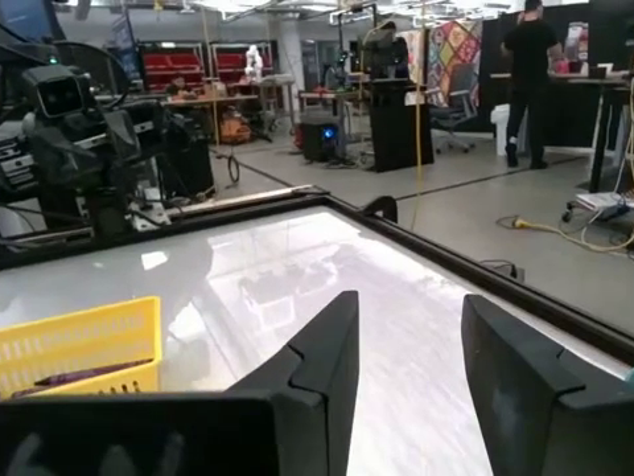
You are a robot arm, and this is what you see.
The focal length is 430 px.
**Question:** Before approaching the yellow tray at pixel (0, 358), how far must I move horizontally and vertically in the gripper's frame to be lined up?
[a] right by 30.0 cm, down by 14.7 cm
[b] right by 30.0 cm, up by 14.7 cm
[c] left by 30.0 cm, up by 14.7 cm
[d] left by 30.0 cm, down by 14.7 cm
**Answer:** d

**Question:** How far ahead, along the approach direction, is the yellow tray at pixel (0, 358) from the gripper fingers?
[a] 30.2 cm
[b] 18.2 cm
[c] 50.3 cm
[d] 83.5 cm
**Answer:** b

